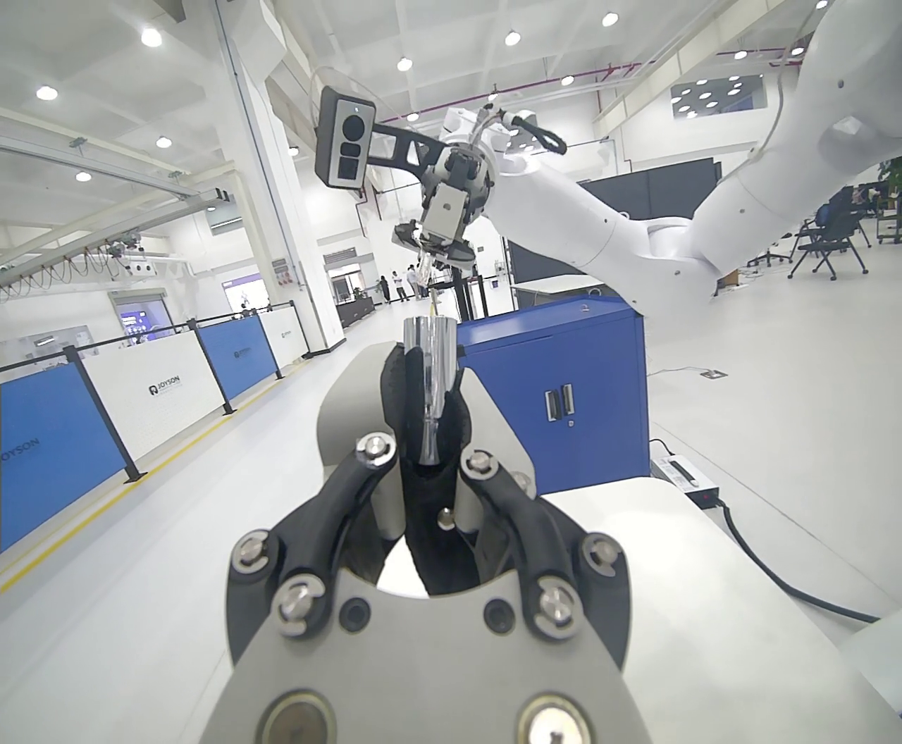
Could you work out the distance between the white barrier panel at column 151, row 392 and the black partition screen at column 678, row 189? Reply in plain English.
Measured in 3D, the distance from the white barrier panel at column 151, row 392 to the black partition screen at column 678, row 189 is 5.853 m.
